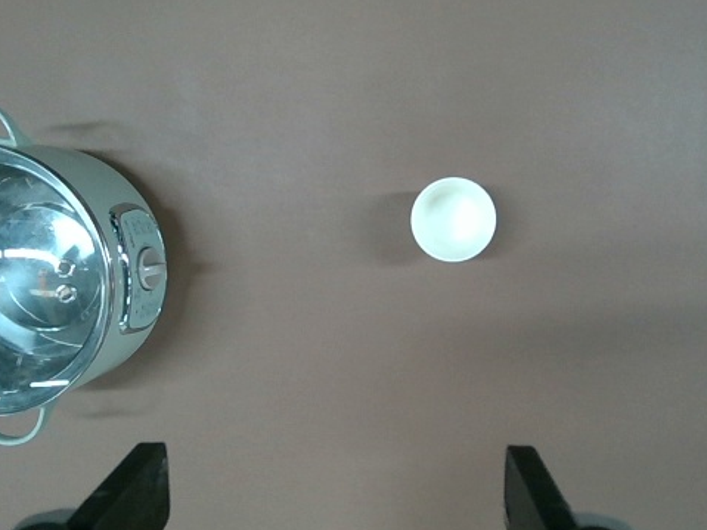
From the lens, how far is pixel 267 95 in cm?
60.1

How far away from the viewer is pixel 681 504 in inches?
24.33

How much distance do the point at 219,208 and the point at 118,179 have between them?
10.3cm

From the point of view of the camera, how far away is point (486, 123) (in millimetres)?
588

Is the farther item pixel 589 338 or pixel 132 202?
pixel 589 338

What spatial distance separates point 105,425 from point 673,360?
633 millimetres

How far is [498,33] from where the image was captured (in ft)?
1.890

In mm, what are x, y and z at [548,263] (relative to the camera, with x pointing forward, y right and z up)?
(599, 206, 2)

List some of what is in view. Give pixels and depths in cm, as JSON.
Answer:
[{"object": "white cup", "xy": [453, 217], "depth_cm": 55.8}]

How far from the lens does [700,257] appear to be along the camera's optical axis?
1.925ft

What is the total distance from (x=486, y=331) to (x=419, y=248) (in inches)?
4.51

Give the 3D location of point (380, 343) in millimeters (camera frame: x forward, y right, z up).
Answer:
(622, 29, -85)

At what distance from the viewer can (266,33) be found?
59.3cm

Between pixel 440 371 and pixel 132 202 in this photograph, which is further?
pixel 440 371

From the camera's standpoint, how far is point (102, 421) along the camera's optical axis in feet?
2.155

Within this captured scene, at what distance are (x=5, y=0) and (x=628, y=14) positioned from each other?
0.649m

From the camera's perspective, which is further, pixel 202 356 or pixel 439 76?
pixel 202 356

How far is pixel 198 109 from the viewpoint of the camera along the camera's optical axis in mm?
608
